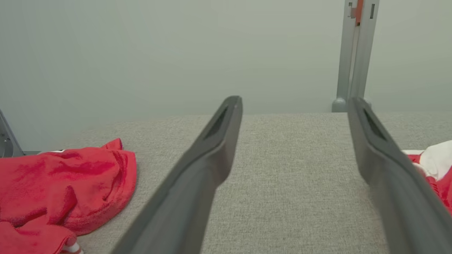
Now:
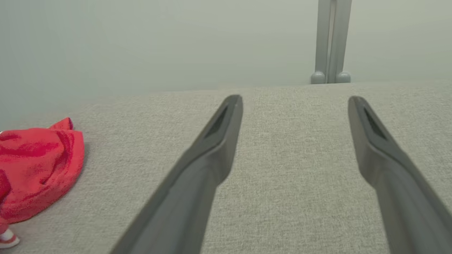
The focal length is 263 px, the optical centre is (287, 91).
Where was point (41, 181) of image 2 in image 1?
[103, 198]
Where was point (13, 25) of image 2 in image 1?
[59, 46]
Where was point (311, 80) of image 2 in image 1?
[332, 107]
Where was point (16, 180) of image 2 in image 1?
[82, 196]
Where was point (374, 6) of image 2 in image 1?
[395, 37]
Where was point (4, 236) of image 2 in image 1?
[71, 248]
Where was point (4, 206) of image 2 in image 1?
[69, 220]
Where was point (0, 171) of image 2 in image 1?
[69, 188]
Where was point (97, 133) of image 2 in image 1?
[145, 154]
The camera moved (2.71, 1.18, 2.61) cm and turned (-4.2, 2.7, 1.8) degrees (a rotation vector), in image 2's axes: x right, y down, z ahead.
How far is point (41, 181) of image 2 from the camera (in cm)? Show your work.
Match in image 1: (103, 198)
Lens distortion: too large to triangulate
Depth by eye ≈ 21.2 cm
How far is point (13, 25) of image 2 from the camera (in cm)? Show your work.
Match in image 1: (59, 46)
Lens distortion: too large to triangulate
Depth by eye ≈ 57.5 cm
